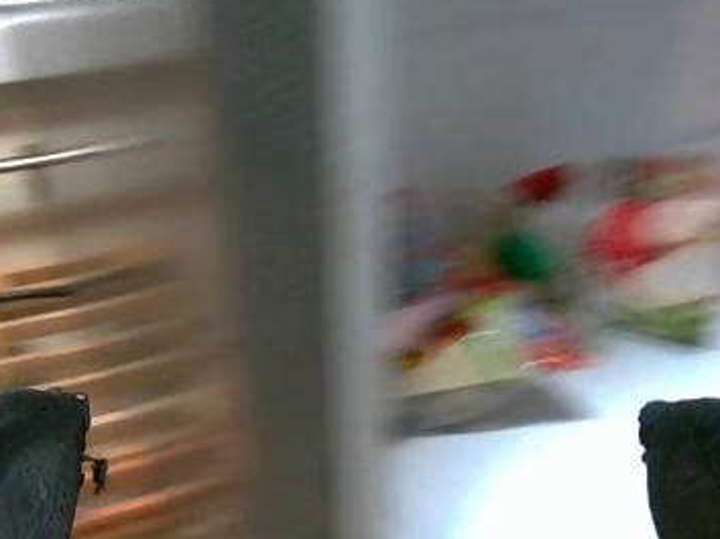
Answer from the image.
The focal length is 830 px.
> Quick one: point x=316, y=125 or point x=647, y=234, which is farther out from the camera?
Point x=647, y=234
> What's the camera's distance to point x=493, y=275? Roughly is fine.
35 cm
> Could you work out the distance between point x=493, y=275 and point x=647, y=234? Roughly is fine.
7 cm
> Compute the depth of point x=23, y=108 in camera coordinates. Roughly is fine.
54 cm
